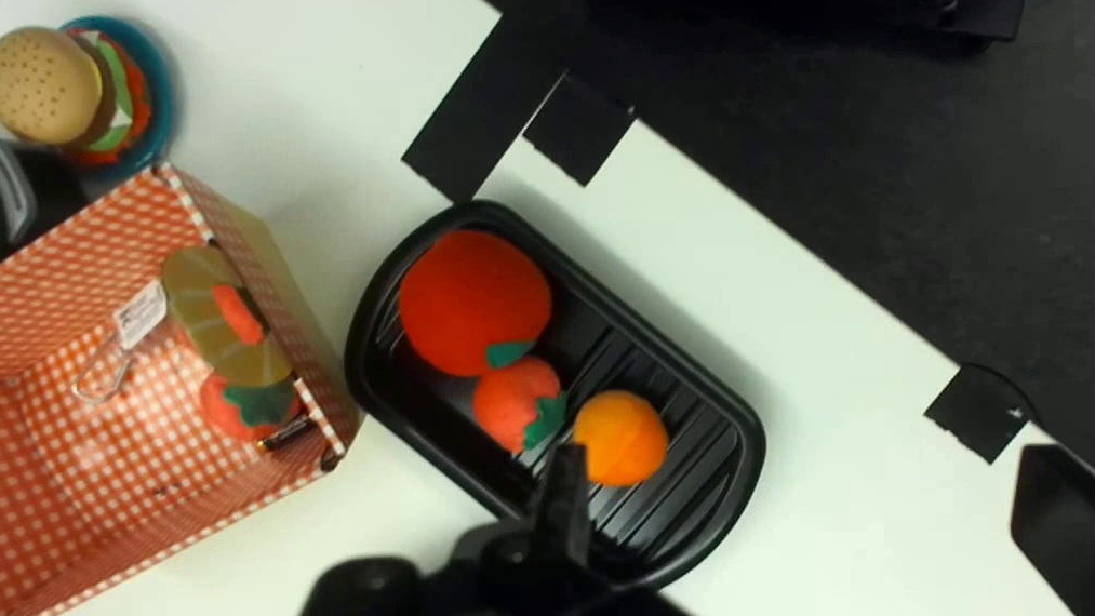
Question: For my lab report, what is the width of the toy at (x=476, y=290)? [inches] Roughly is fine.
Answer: 3 inches

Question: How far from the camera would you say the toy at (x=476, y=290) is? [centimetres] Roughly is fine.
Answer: 42 centimetres

